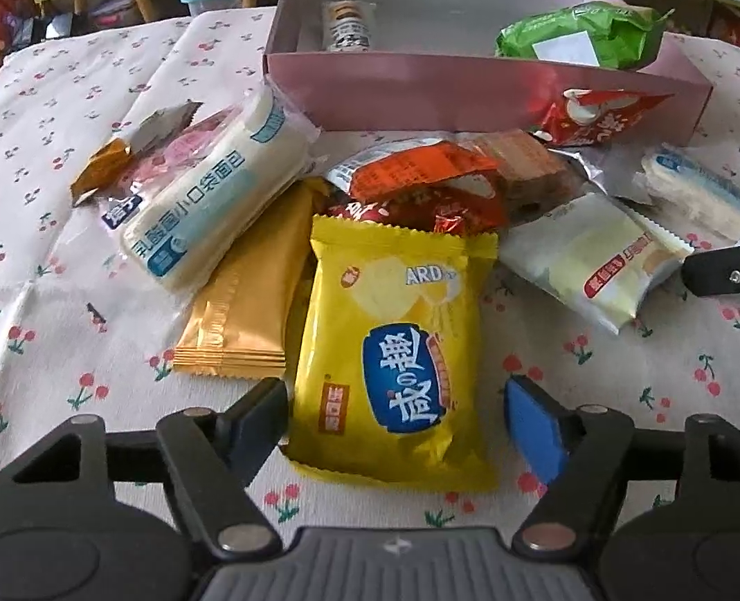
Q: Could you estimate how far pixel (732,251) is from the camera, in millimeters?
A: 166 millimeters
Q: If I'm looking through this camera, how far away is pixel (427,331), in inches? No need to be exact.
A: 6 inches
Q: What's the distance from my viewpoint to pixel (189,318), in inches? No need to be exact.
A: 7 inches
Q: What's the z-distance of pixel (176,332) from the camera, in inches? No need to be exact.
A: 7 inches
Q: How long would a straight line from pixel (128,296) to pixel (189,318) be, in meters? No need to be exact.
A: 0.04 meters
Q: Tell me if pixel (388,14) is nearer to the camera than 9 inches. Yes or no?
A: no
